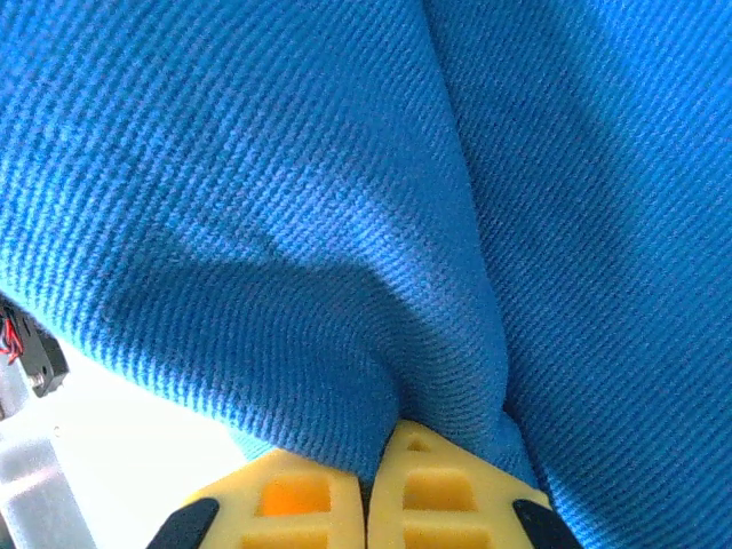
- Pick the nearer of point [153, 527] and point [411, 493].
Options: point [411, 493] | point [153, 527]
- point [411, 493]
- the depth at point [519, 366]?
Options: 9.1 cm | 16.2 cm | 28.9 cm | 5.1 cm
- 9.1 cm
- How much more remote from the camera is point [98, 504] than point [398, 475]?
Options: 25.9 cm | 13.5 cm
- 25.9 cm
- Estimate how far from the lens point [181, 461] is.
Options: 96.5 cm | 47.7 cm | 23.5 cm | 11.6 cm
- 23.5 cm
